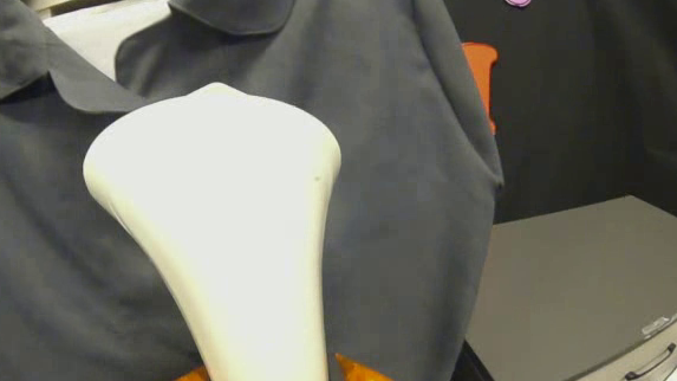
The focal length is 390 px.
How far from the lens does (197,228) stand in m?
0.109

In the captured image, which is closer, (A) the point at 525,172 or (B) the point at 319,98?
(B) the point at 319,98

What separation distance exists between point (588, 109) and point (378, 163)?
51.01 inches

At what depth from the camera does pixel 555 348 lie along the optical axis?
284mm

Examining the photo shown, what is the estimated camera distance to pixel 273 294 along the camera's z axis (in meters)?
0.111

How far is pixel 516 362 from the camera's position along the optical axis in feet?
0.914

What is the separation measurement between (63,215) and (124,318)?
0.286ft

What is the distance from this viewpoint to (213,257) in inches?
4.27

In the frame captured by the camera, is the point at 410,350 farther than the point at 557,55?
No

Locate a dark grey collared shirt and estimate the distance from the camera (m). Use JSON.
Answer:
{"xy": [401, 161], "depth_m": 0.244}

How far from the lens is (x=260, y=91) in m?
0.207

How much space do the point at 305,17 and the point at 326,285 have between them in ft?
0.632

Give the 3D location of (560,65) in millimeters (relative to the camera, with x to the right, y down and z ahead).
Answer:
(756, -473, 1072)

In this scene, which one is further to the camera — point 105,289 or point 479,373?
point 479,373

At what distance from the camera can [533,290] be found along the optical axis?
0.375 m

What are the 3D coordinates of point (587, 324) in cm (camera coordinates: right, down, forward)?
(25.7, 14.5, 30.5)

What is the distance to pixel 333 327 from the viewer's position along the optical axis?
10.12 inches

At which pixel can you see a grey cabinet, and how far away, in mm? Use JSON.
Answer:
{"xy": [597, 298], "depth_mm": 340}

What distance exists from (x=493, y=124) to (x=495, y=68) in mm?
191

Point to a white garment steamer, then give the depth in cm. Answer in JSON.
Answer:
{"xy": [230, 238], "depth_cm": 11.0}
